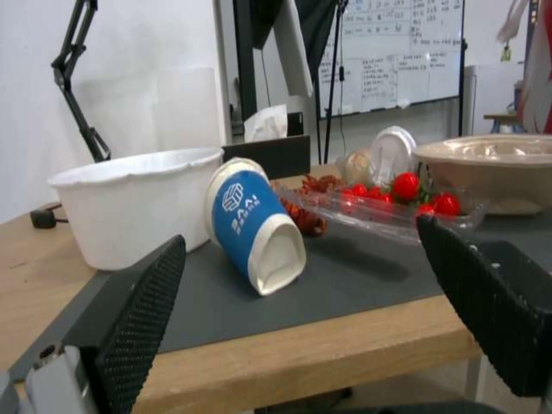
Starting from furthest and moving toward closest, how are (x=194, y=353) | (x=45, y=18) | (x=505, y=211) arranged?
(x=45, y=18)
(x=505, y=211)
(x=194, y=353)

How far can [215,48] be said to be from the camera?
739mm

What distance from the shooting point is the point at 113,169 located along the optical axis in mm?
445

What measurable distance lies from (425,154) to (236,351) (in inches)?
12.57

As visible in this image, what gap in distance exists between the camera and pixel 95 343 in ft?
0.228

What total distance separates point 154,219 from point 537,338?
326 millimetres

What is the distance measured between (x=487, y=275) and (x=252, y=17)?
4.084ft

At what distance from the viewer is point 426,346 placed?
0.646ft

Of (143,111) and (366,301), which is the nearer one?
(366,301)

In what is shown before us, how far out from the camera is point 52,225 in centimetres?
52.8

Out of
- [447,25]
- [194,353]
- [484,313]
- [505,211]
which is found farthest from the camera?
[447,25]

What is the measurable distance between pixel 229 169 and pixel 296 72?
43.94 inches

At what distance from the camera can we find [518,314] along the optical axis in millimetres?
71

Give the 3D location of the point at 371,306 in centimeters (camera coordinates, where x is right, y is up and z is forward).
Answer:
(7.8, -5.9, 23.0)

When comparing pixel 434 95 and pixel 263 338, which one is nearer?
pixel 263 338

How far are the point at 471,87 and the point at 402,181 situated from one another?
306.5 centimetres

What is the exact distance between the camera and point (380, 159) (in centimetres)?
48.0

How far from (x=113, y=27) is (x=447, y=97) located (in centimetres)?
298.2

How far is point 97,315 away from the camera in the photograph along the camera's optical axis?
0.078 meters

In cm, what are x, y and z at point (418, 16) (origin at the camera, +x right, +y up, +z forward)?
(129.2, 133.0, 251.6)

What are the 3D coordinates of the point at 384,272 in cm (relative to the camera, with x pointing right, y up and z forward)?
(10.6, -4.5, 27.3)

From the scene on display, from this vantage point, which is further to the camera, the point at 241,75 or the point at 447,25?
the point at 447,25

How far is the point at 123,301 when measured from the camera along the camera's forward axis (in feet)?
0.267
